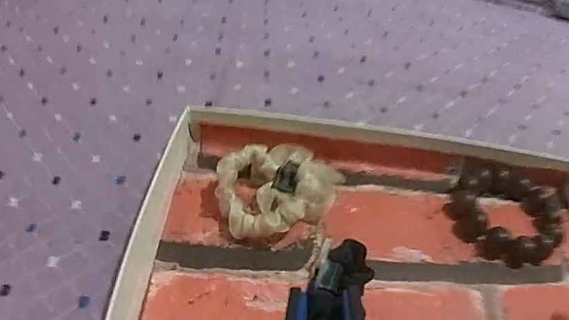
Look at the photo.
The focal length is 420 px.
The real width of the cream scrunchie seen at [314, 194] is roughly 0.079 meters.
